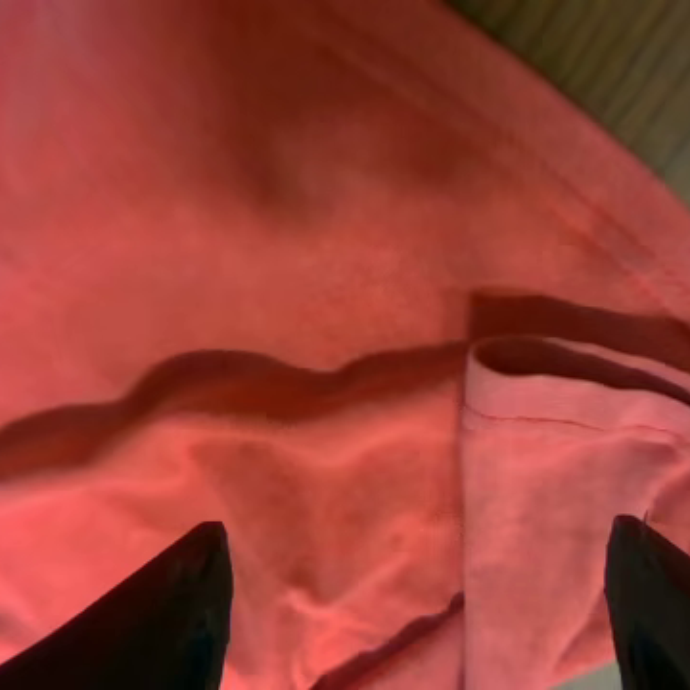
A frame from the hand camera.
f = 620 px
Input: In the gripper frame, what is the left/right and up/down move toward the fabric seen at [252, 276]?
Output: 0.040 m left, 0.022 m up
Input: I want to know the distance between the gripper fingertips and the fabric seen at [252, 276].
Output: 0.087 m
